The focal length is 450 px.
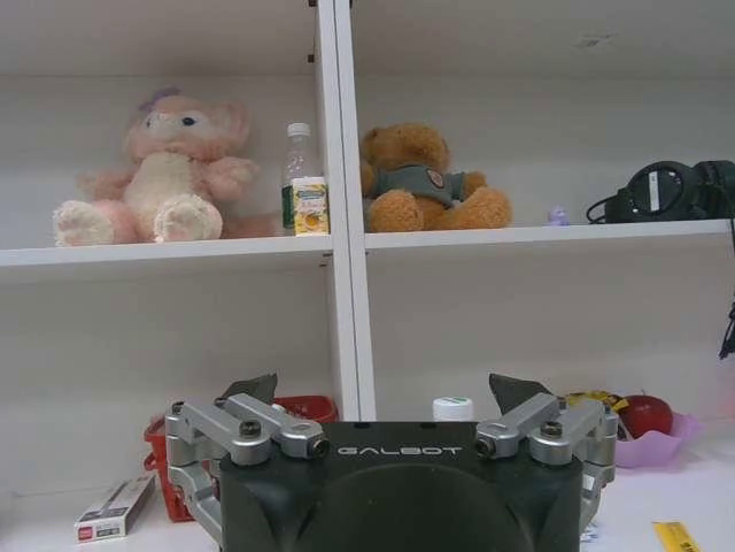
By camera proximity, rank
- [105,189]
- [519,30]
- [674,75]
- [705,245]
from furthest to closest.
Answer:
[674,75], [705,245], [519,30], [105,189]

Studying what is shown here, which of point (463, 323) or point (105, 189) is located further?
point (463, 323)

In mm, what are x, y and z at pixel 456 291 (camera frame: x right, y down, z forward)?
(168, 21, 804)

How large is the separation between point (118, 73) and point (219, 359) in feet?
1.649

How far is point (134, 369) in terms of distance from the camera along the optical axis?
0.724 m

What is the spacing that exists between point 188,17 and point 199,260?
0.348m

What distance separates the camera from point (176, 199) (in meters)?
0.532

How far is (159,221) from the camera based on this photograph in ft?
1.762

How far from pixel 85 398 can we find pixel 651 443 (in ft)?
2.785

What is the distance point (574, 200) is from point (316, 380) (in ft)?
1.909

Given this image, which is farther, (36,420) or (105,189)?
(36,420)

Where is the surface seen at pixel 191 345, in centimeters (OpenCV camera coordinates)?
(-28.1, 10.8, 73.8)

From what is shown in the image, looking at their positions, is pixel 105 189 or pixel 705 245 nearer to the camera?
pixel 105 189

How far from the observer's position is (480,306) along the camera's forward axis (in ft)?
2.652

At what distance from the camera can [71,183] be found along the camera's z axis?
729 millimetres

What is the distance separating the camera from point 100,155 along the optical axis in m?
0.737

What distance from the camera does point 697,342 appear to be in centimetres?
85.8

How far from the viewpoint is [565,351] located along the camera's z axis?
2.706 ft

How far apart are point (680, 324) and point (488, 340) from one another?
1.270 ft

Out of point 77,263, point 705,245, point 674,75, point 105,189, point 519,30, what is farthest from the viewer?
point 674,75

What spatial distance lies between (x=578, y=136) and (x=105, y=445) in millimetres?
993

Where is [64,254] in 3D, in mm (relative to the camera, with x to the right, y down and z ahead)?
(-332, -28, 498)

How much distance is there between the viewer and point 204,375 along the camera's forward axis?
73.7cm
